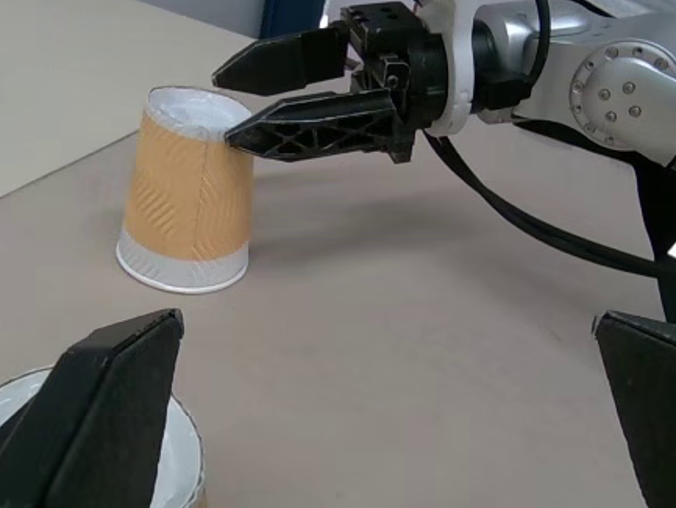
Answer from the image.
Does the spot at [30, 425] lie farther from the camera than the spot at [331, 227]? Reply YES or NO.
NO.

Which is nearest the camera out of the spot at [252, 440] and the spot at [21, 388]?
That's the spot at [21, 388].

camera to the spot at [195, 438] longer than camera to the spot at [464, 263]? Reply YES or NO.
NO.

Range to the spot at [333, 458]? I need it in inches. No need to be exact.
Estimated at 9 in.

